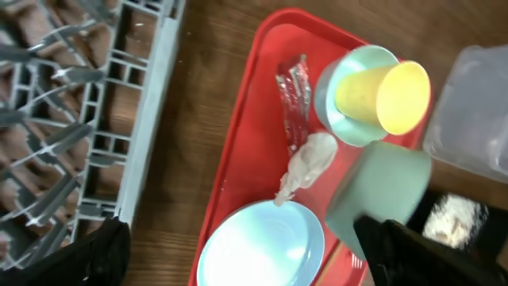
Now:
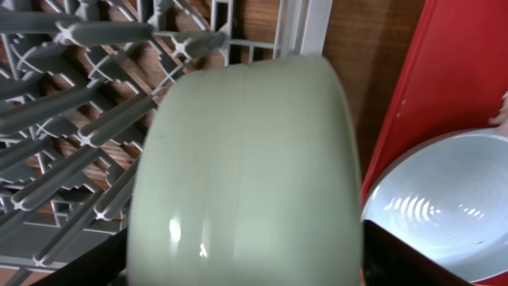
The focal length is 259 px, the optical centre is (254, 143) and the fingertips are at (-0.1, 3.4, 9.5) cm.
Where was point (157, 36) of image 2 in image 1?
[26, 120]
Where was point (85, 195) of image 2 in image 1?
out of view
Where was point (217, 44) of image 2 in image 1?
[84, 134]
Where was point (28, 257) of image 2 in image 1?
out of view
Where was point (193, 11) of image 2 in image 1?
[65, 107]
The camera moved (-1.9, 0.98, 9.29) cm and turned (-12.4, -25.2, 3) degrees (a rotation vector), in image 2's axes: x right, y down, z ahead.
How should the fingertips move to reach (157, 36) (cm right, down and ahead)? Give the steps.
Match in image 1: (26, 120)
Lens distortion: small
Without the rotation = (26, 120) rotated by (12.4, 25.2, -3) degrees = (173, 80)
Disparity in y = 80 - 36 = 44 px
Pixels from centre = 80 - 143 = -63 px
Depth = (focal length × move down - pixels from centre × move ahead) / disparity = (259 × 0.98 - (-63) × 9.29) / 44 = (253.82 - (-585.27)) / 44 = 839.09 / 44 = 19.1 cm
Right of the camera = (x - centre x) × depth / focal length = (157 - 254) × 19.1 / 259 = -7.2 cm
Down from the camera = (y - centre y) × depth / focal length = (36 - 143) × 19.1 / 259 = -7.9 cm
From the fingertips = (right, down, depth) - fingertips = (-7.2, -7.9, 19.1) - (-0.1, 3.4, 9.5) = (-7.1, -11.3, 9.6) cm
Would the fingertips close on that exact spot? no
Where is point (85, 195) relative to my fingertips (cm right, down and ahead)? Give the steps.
Match in image 1: out of view, so can't triangulate
Estimated depth ≈ 26.5 cm
Right of the camera ≈ -17.5 cm
Down from the camera ≈ 5.4 cm
From the fingertips = (right, down, depth) - fingertips = (-17.5, 5.4, 26.5) - (-0.1, 3.4, 9.5) = (-17.4, 2.0, 17.0) cm
Would the fingertips close on that exact spot? no
